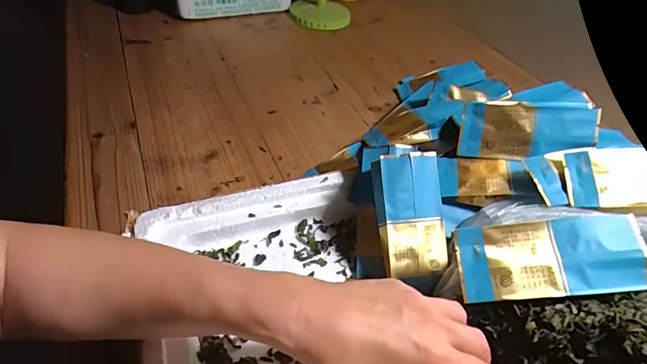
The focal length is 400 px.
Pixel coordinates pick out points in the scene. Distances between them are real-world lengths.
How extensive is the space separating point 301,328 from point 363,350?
0.04 metres

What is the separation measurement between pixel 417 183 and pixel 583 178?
0.14 metres

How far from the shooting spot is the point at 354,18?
859 mm

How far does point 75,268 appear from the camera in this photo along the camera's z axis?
0.795ft

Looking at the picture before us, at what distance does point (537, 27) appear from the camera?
98.9cm

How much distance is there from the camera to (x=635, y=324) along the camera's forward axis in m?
0.25

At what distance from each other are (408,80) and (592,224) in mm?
413

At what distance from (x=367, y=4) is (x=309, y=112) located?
455mm

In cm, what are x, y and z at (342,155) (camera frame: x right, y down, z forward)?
(2.3, -3.3, 49.7)

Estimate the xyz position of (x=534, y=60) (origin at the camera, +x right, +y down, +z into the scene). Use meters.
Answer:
(0.527, -0.304, 1.007)

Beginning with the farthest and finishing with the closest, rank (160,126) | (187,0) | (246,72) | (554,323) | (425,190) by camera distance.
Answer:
(187,0) > (246,72) > (160,126) > (425,190) > (554,323)

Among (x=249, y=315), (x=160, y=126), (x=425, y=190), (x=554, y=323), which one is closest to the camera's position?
(x=249, y=315)

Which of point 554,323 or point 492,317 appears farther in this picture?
point 492,317

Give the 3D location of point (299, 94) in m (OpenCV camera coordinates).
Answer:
(-0.035, -0.131, 0.607)

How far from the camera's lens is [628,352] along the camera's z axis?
0.25 metres

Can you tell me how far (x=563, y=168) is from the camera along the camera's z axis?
0.36m

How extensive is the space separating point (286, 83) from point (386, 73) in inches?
7.43

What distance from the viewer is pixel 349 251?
396mm

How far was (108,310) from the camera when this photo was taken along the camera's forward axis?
0.24 metres

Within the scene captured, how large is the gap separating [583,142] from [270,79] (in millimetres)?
430

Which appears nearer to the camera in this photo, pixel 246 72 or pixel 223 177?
pixel 223 177

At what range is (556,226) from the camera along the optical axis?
30.2 centimetres

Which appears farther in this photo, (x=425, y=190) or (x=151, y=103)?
(x=151, y=103)
